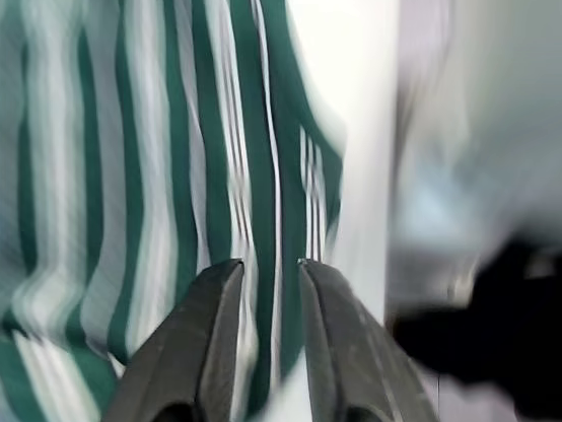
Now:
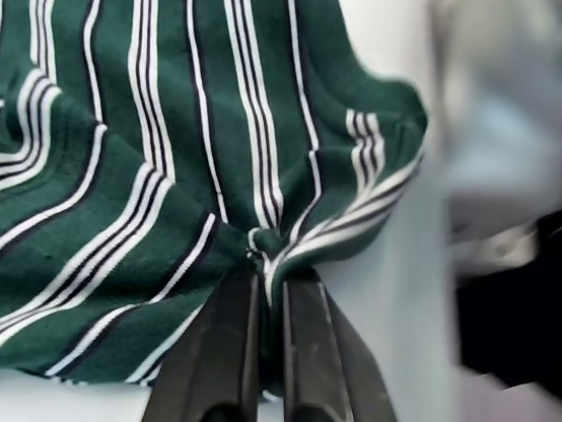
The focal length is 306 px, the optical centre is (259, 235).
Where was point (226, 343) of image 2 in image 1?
on the gripper
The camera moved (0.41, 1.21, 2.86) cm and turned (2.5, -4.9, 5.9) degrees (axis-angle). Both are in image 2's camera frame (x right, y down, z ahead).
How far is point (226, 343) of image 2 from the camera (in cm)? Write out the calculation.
In image 1: it moves with the camera, so can't triangulate
Depth ≈ 6.0 cm
